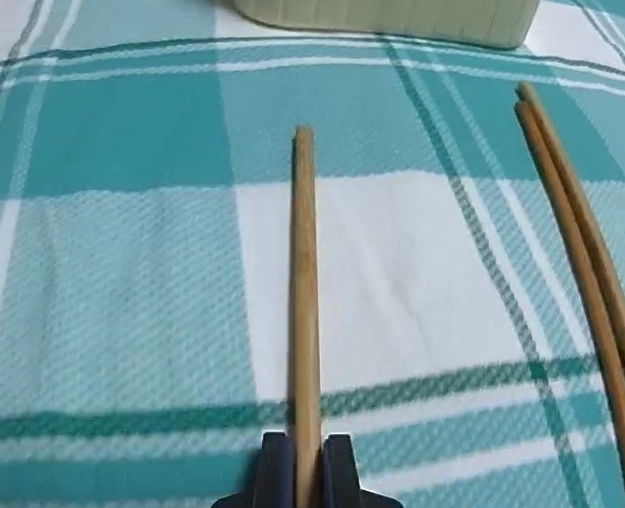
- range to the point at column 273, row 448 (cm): 11.4
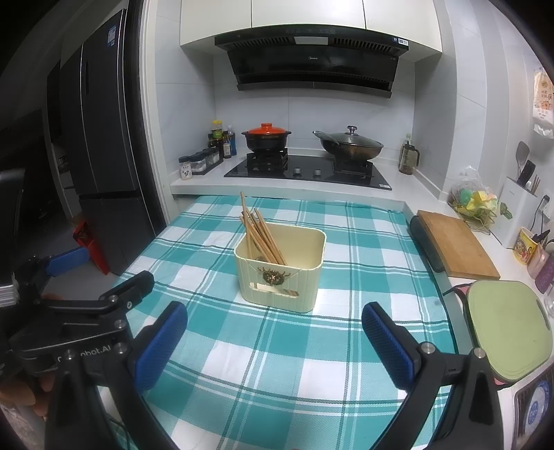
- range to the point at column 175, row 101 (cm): 78.3
